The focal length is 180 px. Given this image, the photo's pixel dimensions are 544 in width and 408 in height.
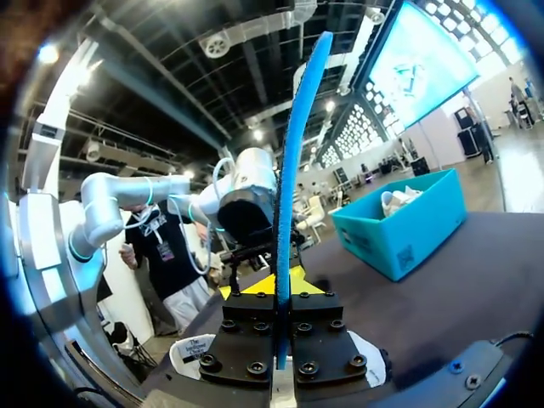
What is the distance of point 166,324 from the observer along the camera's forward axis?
6.133ft

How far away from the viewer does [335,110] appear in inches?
270.65

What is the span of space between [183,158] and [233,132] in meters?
2.317

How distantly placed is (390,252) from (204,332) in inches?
21.65

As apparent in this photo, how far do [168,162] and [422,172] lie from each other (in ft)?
28.865

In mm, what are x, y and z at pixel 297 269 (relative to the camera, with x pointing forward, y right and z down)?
(217, 17, 77)

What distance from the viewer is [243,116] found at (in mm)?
5969

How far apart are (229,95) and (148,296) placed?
227.63 inches

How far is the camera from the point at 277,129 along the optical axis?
23.179 feet

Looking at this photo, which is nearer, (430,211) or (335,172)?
(430,211)

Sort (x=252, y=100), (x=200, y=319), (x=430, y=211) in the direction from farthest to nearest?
(x=252, y=100) > (x=200, y=319) > (x=430, y=211)

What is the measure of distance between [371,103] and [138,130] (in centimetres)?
828.5

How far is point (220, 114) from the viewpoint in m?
5.368

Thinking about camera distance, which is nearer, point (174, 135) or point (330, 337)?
point (330, 337)

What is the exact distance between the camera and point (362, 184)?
6.403m

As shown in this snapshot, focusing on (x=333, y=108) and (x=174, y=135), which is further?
(x=333, y=108)

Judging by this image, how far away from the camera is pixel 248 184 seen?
331mm

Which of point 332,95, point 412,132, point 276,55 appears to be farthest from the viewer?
point 332,95

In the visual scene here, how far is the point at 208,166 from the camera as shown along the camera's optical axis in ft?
23.132

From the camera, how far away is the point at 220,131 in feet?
19.800

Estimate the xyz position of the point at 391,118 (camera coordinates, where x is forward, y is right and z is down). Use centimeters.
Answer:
(506.0, 391.8, -330.1)

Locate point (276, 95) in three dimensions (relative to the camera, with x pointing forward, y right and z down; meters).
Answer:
(5.534, -0.260, -4.094)

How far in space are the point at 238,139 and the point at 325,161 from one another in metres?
3.802
